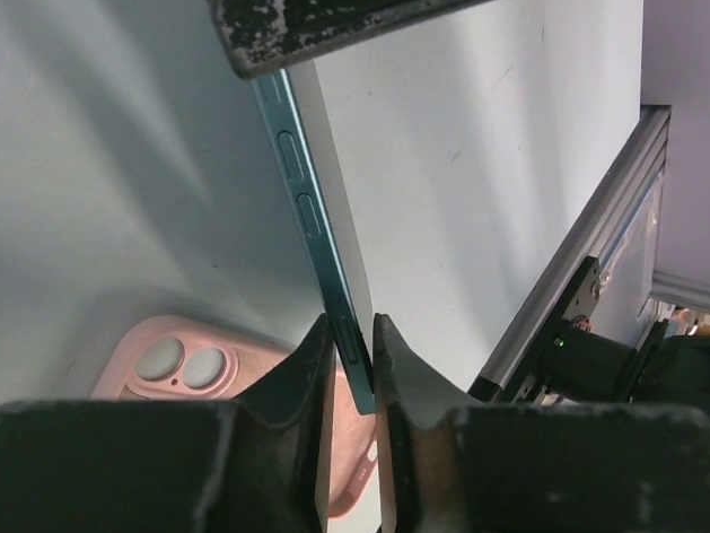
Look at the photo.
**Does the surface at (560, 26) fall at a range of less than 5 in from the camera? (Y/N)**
N

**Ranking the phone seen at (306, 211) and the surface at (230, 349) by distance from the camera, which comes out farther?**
surface at (230, 349)

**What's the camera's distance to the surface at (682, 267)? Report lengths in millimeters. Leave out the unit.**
635

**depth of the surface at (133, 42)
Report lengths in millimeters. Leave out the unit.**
119

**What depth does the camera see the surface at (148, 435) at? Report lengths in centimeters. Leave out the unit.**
3.3

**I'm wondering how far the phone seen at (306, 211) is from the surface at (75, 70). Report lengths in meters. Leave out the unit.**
0.069

